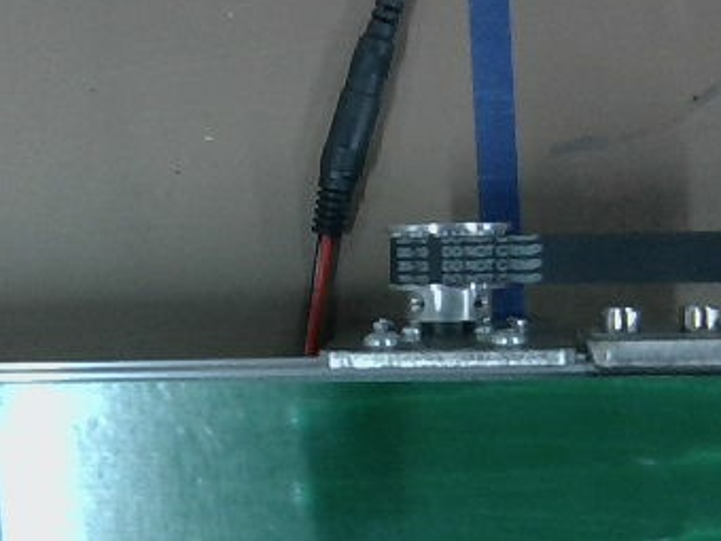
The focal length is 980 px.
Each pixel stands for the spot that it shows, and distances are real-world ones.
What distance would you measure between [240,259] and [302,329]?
2.5 cm

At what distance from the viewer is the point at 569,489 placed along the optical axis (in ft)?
0.610

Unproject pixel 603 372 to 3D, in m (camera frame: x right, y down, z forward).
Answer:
(0.045, 0.019, 0.183)

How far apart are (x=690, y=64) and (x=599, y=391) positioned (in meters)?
0.102

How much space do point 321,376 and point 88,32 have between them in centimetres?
12.6

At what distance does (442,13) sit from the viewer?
0.252m

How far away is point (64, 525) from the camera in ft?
0.645

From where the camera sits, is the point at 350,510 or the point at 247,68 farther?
the point at 247,68

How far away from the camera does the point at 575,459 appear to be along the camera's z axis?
0.609ft

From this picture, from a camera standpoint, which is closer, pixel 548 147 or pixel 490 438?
pixel 490 438

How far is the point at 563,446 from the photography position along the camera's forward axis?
0.186 metres

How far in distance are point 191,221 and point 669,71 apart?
0.125m

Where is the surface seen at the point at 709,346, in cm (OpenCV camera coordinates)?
(6.3, 1.4, 17.9)

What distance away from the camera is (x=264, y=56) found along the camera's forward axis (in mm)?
256

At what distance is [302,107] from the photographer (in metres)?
0.255

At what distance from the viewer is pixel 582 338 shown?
0.645 ft

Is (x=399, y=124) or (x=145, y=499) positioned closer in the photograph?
(x=145, y=499)

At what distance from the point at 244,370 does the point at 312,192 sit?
0.076m

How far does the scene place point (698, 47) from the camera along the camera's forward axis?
24.7 cm

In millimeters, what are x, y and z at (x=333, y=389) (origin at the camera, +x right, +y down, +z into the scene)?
(-5, 23, 190)

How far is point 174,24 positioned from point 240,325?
0.080 m
